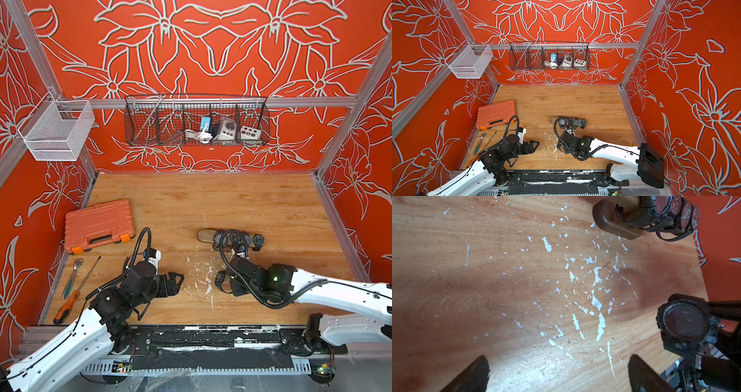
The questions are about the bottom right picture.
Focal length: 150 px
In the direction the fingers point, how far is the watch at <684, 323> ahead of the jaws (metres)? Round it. 0.08 metres.
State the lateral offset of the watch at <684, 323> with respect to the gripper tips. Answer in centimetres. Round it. Right 15 centimetres.
